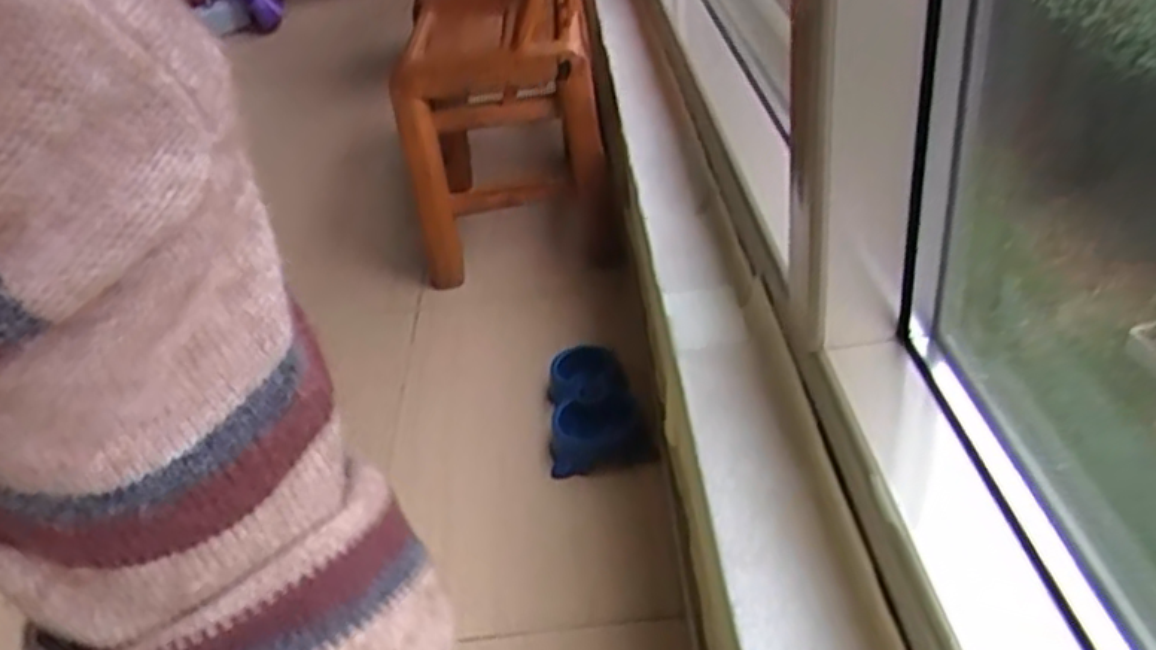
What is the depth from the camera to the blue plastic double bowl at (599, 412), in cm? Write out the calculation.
Edge pixels: (588, 345), (588, 473)
True span parallel to the image plane ~ 15.5 cm
Apparent span = 473 - 345 = 128 px
Focal length ~ 910 px
Distance = focal length * true span / apparent span = 910 * 15.5 / 128 = 110.2 cm
